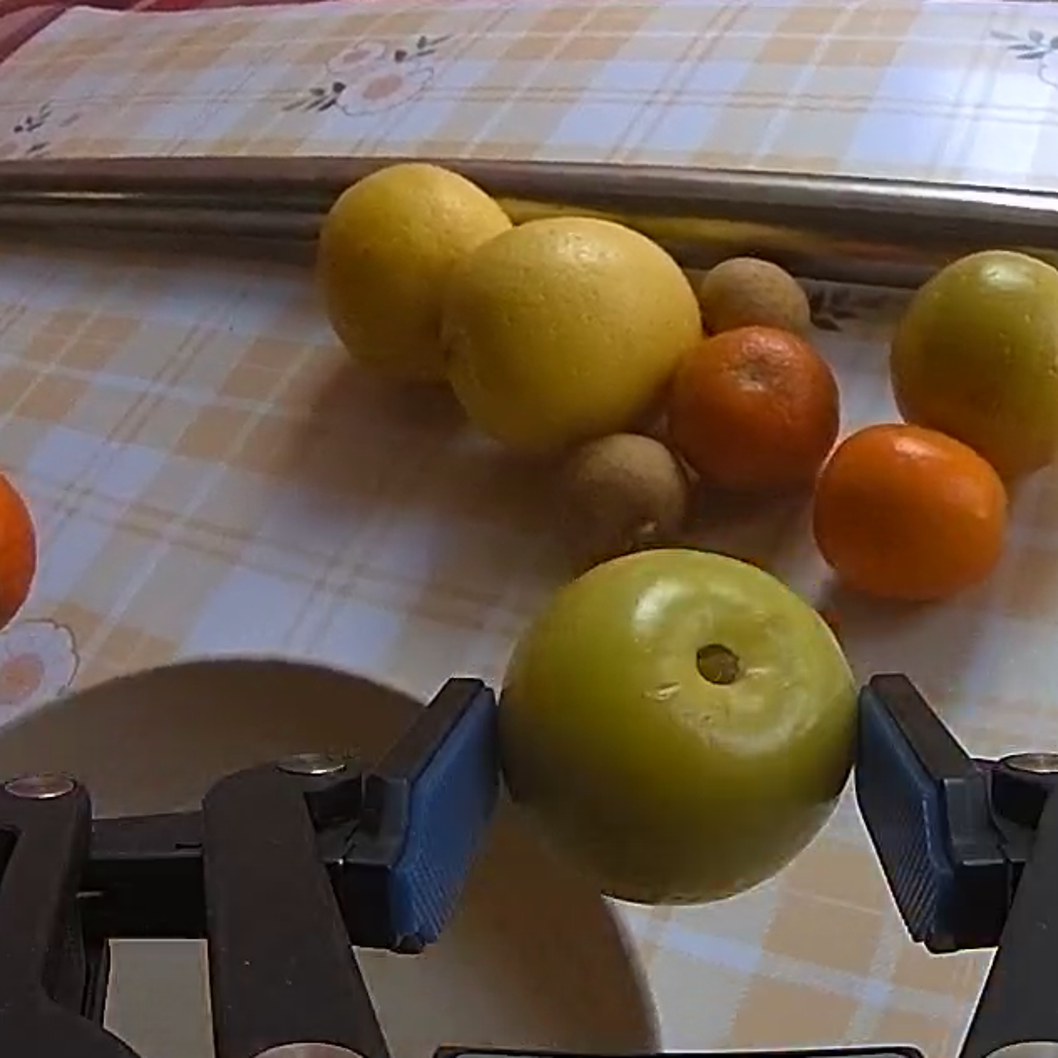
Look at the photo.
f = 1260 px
### So between the small orange at pixel (x=906, y=511) and the pebbled yellow citrus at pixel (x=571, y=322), which one is the smaller item in reality?
The small orange.

### vertically in the picture, does the pebbled yellow citrus go down or up to reach the small orange at pixel (x=906, y=511)?
Down.

### If the pebbled yellow citrus stays put, which way does the small orange at pixel (x=906, y=511) go to reach it, right or left?
Left.

